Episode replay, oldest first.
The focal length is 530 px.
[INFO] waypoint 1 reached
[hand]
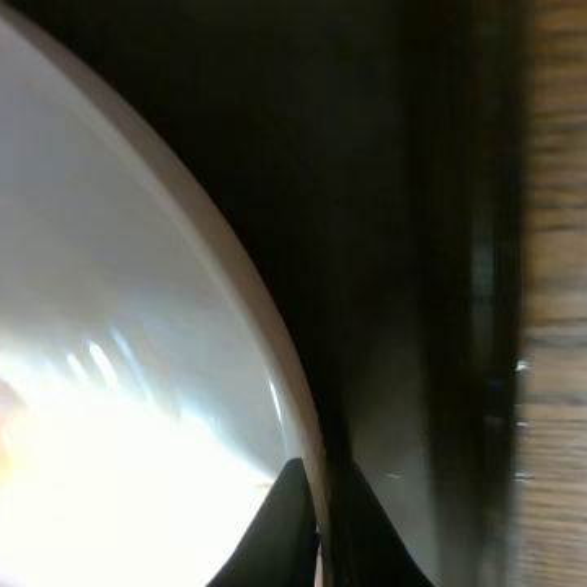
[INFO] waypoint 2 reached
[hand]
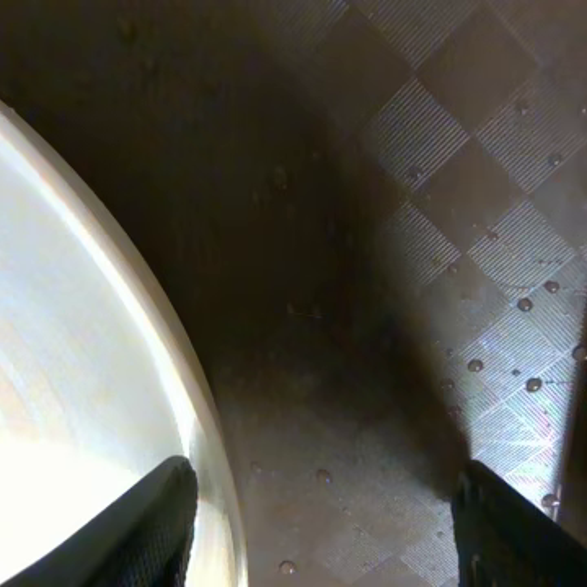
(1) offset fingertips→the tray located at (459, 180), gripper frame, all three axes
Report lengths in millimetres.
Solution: Right: 22 millimeters, up: 53 millimeters, forward: 11 millimeters
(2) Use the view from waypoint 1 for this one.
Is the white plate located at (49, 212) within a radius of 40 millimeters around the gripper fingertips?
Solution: No
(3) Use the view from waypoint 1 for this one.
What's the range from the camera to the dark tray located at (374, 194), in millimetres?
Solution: 76 millimeters
